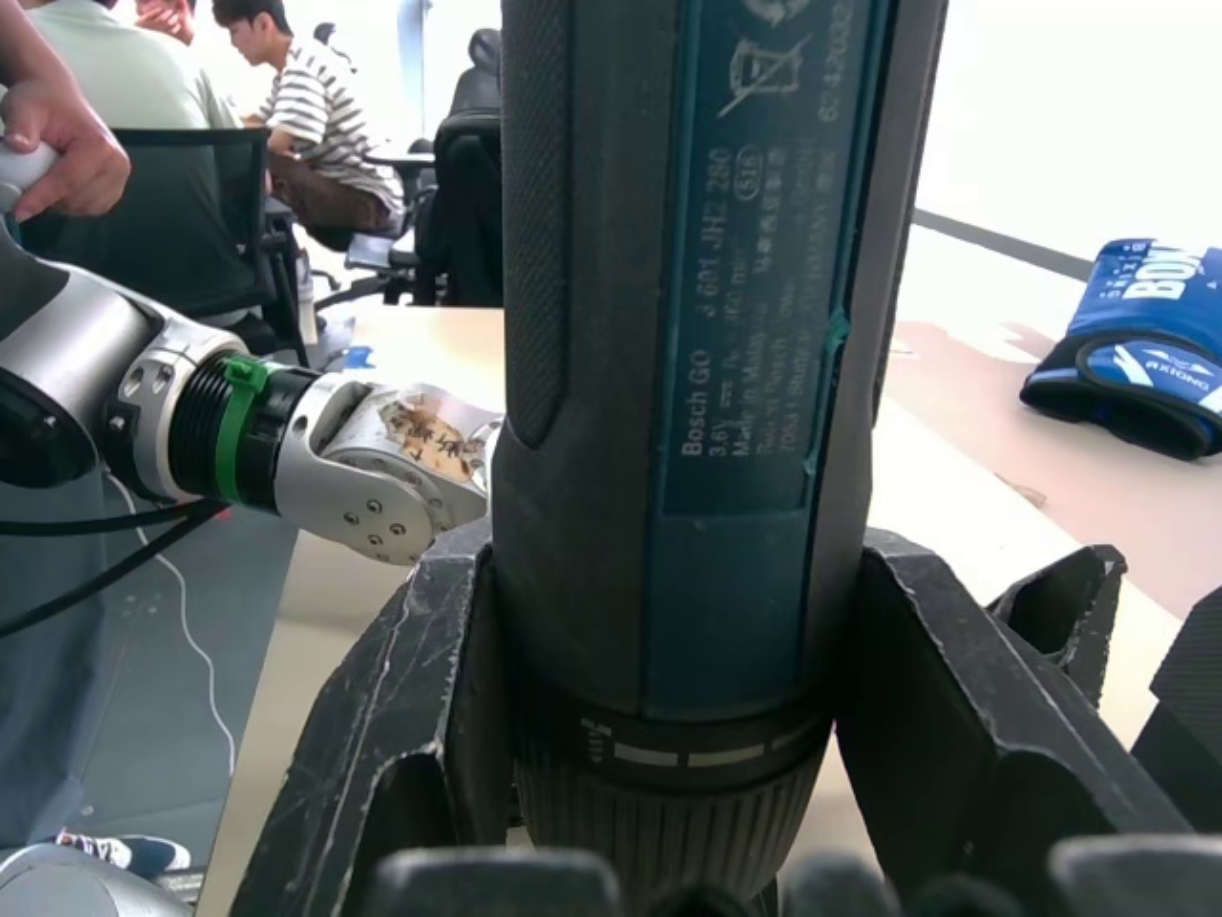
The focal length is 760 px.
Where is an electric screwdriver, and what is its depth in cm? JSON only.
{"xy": [711, 153], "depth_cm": 5.5}
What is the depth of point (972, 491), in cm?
45.1
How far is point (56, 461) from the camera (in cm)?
25.1
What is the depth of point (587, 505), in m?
0.064
